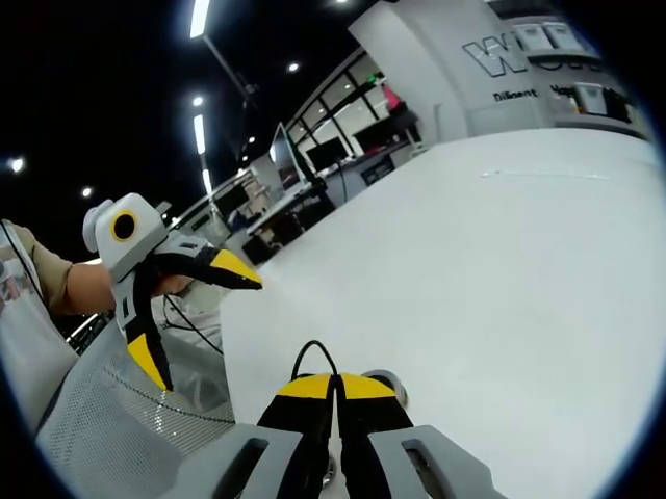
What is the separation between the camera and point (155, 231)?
16.0 cm

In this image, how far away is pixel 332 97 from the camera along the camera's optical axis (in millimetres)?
2905

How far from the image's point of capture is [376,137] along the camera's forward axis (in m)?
2.622

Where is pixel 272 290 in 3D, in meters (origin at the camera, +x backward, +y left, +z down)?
(-0.413, 0.123, 0.051)

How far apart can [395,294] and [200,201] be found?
4712 mm

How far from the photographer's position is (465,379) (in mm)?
115

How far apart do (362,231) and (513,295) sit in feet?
1.046

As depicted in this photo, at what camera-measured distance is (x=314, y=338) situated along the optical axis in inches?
9.30

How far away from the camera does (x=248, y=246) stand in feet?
11.078

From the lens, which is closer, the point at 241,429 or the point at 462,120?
the point at 241,429

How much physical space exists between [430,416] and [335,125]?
13.391 feet

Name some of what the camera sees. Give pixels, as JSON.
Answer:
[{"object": "ring", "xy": [314, 360]}, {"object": "wheel", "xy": [394, 386]}]

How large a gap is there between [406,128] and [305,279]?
7.354 feet

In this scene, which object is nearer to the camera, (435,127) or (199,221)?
(435,127)

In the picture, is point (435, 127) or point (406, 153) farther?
point (406, 153)

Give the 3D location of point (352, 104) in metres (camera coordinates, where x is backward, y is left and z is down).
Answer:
(-2.808, -0.262, -2.523)

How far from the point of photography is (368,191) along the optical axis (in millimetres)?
697

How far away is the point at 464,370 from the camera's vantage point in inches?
4.76
